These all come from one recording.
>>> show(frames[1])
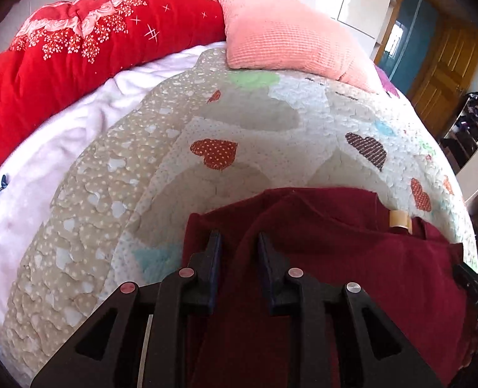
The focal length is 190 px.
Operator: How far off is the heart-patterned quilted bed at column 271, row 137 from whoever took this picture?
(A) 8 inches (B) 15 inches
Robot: (A)
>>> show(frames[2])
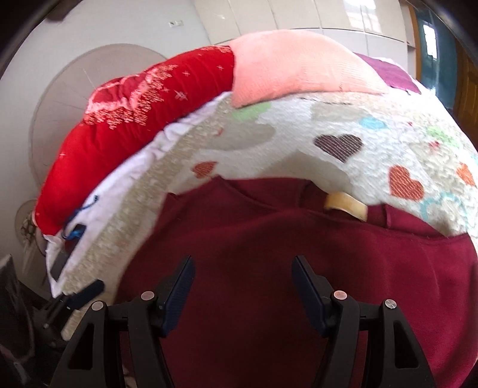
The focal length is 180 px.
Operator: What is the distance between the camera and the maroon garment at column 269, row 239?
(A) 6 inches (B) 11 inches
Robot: (A)
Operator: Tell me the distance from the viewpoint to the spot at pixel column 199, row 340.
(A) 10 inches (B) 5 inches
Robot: (B)
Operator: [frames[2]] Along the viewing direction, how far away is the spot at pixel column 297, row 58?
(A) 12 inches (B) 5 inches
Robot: (A)
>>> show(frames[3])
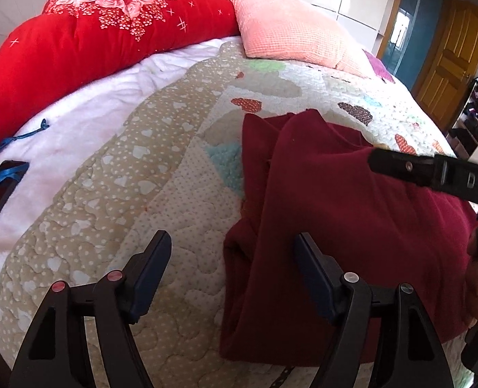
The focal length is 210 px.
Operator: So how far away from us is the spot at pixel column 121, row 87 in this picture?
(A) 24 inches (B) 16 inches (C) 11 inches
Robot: (C)
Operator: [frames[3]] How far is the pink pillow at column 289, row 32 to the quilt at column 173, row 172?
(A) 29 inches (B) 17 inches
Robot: (B)
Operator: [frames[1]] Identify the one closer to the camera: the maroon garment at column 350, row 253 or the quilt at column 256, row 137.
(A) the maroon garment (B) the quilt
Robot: (A)
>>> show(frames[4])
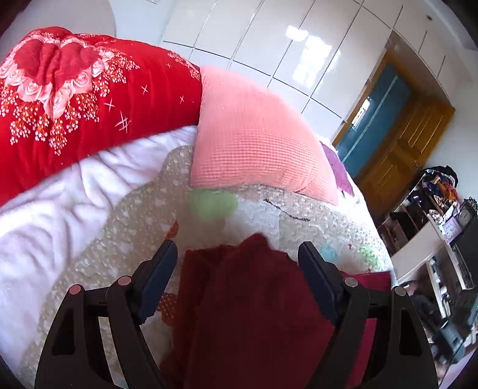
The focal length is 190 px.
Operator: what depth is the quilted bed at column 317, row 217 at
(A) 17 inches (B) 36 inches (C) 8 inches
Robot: (A)
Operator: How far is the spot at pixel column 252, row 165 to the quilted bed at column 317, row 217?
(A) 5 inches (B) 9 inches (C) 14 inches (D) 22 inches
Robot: (B)
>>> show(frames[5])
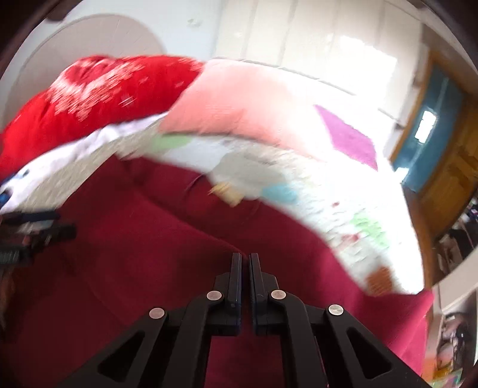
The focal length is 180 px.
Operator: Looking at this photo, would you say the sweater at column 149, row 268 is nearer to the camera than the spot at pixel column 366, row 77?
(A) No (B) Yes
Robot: (B)
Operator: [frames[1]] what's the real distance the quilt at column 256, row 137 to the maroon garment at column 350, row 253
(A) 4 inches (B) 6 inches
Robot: (B)
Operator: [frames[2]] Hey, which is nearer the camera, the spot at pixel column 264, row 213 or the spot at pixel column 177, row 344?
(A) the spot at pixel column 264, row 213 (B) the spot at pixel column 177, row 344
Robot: (B)
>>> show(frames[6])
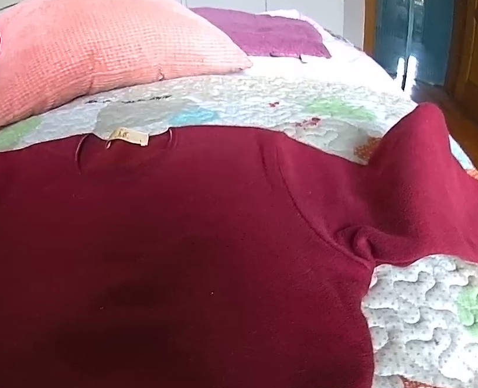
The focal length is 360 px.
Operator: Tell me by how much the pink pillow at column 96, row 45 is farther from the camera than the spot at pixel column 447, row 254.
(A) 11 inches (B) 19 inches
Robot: (A)
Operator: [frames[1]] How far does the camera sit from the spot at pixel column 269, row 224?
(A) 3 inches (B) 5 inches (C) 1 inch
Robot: (B)
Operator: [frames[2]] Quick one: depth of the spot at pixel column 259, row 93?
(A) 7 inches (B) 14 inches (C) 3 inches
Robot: (B)
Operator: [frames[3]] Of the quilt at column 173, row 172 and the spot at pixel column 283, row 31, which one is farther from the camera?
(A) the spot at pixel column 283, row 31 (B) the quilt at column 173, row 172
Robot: (A)
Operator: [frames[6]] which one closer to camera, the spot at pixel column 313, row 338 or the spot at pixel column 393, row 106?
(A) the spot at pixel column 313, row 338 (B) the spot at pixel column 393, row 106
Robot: (A)
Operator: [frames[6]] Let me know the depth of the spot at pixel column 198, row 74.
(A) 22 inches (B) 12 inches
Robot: (A)
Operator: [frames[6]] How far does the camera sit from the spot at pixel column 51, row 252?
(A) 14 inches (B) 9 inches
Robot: (B)
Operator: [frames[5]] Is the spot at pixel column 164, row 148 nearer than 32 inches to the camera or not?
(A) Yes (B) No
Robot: (A)
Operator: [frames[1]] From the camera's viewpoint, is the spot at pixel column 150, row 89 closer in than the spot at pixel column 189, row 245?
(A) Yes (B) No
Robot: (B)
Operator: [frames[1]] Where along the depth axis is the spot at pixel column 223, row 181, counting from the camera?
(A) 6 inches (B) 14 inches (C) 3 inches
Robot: (A)
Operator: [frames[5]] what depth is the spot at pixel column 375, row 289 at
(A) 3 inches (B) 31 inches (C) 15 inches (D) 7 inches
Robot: (D)
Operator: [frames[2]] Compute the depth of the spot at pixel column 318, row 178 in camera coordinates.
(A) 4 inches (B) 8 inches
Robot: (B)
